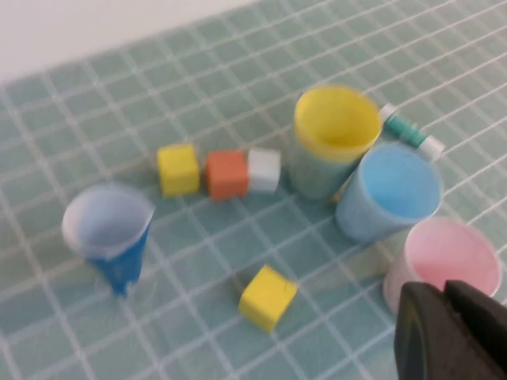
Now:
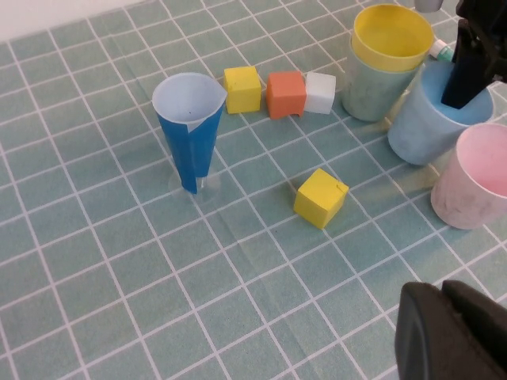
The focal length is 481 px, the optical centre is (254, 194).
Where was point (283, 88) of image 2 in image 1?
[223, 170]
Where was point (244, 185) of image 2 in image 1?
[183, 281]
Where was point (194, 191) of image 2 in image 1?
[124, 295]
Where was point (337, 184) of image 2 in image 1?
[285, 286]
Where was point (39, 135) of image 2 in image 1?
out of view
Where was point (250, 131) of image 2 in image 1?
[189, 216]
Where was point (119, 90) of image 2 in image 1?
[38, 170]
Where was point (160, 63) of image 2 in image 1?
[84, 138]
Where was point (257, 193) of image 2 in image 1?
[197, 290]
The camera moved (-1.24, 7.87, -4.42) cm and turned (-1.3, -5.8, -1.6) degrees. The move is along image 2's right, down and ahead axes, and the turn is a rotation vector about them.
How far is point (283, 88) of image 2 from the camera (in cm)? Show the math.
In image 1: (223, 170)
Lens distortion: small
Without the rotation = (223, 170) rotated by (1.3, 5.8, 1.6) degrees = (273, 159)
Parallax in y = 159 - 88 = 71 px
Pixels from centre = 159 - 194 = -35 px
Depth = (focal length × move down - pixels from centre × move ahead) / parallax = (481 × 7.87 - (-35) × (-4.42)) / 71 = (3785.47 - 154.7) / 71 = 3630.77 / 71 = 51.1 cm
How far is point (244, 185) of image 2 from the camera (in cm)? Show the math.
In image 1: (183, 281)
Lens distortion: small
Without the rotation = (183, 281) rotated by (1.3, 5.8, 1.6) degrees = (230, 268)
Parallax in y = 268 - 185 = 83 px
Pixels from centre = 268 - 194 = 74 px
Depth = (focal length × move down - pixels from centre × move ahead) / parallax = (481 × 7.87 - 74 × (-4.42)) / 83 = (3785.47 - (-327.08)) / 83 = 4112.55 / 83 = 49.5 cm
